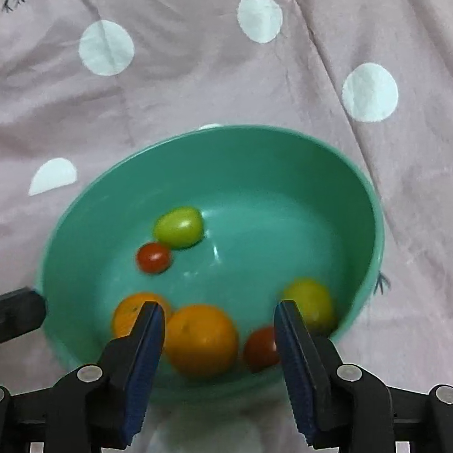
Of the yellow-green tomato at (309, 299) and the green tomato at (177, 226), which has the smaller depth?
the yellow-green tomato
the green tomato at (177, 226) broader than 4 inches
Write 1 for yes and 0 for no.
0
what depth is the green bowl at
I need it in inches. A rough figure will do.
about 10 inches
